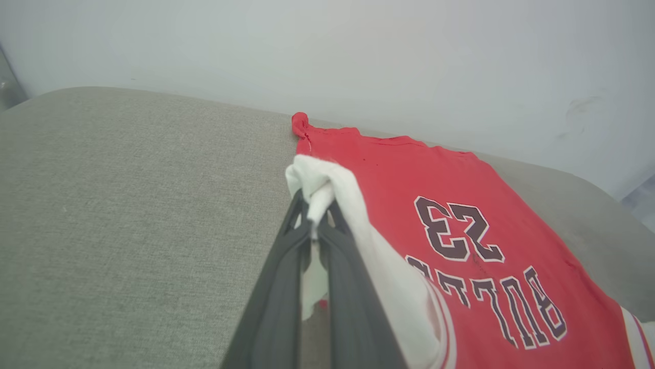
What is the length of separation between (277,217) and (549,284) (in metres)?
0.294

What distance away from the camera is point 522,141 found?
2.282 feet

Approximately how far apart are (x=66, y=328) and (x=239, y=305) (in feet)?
0.345

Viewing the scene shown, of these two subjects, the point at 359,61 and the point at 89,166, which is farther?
the point at 359,61

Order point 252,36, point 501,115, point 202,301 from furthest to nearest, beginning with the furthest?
point 501,115 > point 252,36 > point 202,301

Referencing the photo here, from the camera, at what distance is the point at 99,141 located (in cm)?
27.4

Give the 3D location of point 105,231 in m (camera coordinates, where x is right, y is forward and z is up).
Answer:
(-0.177, 0.195, -0.044)

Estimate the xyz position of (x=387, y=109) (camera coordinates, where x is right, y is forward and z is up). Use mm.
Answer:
(152, 619, 165)

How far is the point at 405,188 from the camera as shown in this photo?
320 mm

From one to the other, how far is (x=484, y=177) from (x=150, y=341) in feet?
1.483

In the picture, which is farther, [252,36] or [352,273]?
[252,36]

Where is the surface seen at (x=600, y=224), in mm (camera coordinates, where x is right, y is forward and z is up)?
(447, 383, -78)

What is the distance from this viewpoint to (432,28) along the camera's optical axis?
51.0cm

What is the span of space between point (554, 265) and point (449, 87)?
0.444 m

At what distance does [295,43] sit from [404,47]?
230mm

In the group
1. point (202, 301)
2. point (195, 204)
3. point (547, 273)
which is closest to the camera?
point (202, 301)

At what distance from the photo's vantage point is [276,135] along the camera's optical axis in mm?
358

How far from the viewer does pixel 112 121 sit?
30.7 cm

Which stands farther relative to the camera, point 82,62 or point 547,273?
point 82,62

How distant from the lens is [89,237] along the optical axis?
189 millimetres

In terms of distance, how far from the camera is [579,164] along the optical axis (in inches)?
29.92

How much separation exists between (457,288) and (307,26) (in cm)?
51.1

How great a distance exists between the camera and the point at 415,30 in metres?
0.511
